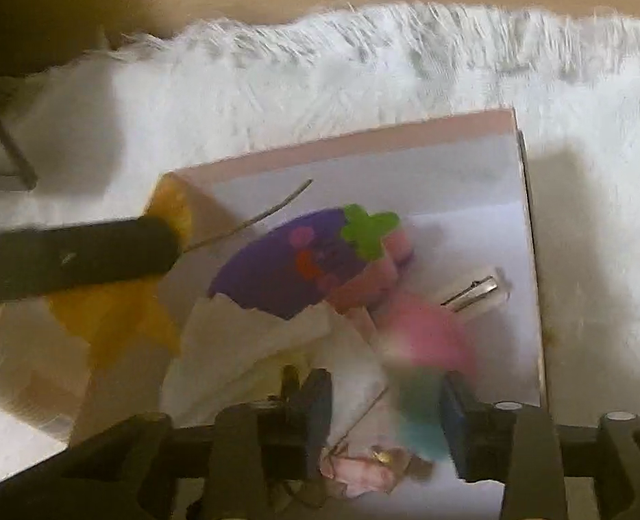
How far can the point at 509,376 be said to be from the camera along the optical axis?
213mm

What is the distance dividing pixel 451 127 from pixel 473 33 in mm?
81

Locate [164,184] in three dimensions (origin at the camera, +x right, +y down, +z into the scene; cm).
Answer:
(-8.9, -4.3, 28.3)

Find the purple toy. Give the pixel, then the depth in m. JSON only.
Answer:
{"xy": [282, 273], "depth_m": 0.255}

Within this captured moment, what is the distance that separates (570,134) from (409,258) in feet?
0.392

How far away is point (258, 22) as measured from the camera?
0.329m

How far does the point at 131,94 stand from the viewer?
0.345 m

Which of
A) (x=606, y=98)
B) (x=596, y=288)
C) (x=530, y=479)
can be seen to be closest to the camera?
(x=530, y=479)

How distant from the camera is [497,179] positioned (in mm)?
252

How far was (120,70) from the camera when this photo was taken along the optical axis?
0.351 m

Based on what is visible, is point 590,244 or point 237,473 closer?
point 237,473

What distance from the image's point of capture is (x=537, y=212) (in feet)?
0.823

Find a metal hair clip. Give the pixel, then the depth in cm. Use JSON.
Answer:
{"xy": [477, 293], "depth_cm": 24.3}

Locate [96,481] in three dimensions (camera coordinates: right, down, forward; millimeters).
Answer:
(-34, 32, 65)

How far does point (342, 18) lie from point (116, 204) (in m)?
0.213

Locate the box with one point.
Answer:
(523,239)

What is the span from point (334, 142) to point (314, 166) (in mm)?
19

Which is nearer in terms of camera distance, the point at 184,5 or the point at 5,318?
the point at 5,318

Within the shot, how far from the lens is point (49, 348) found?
0.243 m

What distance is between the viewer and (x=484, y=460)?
8.8cm
